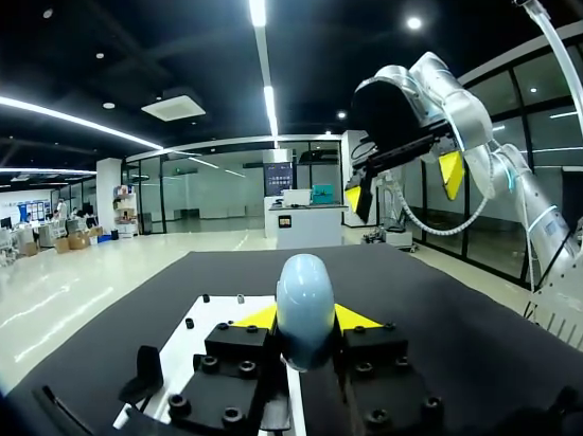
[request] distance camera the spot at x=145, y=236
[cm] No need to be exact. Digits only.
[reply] 473
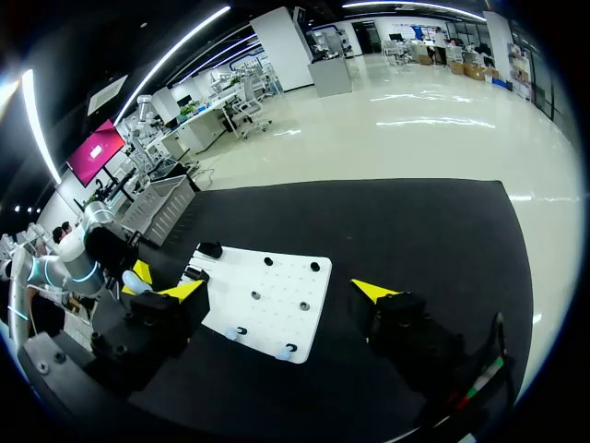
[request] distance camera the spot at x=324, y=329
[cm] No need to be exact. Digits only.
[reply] 22
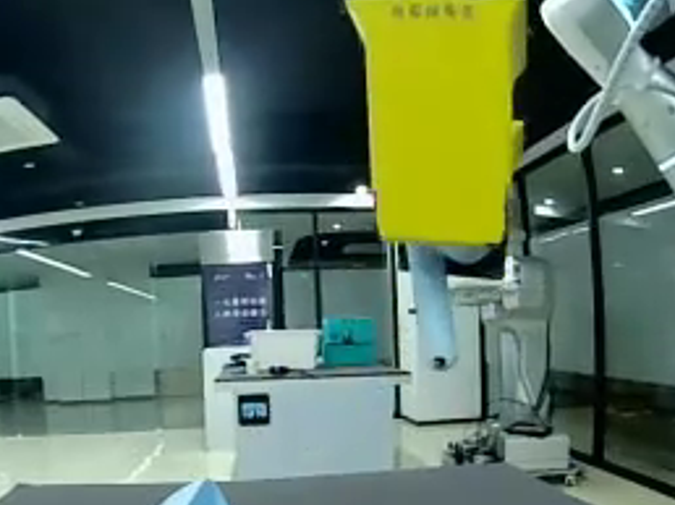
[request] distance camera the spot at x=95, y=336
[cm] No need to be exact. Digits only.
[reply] 473
